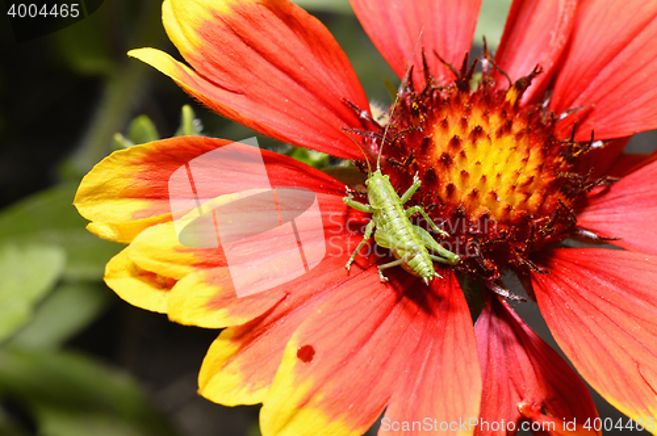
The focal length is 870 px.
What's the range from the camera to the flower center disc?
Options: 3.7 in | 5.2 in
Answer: 3.7 in
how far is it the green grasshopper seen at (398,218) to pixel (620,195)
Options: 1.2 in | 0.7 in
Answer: 1.2 in
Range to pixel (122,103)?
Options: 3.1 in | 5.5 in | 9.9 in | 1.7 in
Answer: 5.5 in
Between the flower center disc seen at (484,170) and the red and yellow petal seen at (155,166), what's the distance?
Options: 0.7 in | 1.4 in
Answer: 1.4 in
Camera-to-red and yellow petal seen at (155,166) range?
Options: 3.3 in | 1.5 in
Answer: 3.3 in
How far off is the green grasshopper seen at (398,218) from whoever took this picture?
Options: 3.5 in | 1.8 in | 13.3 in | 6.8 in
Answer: 3.5 in
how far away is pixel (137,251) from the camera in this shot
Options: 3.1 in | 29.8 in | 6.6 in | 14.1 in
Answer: 3.1 in
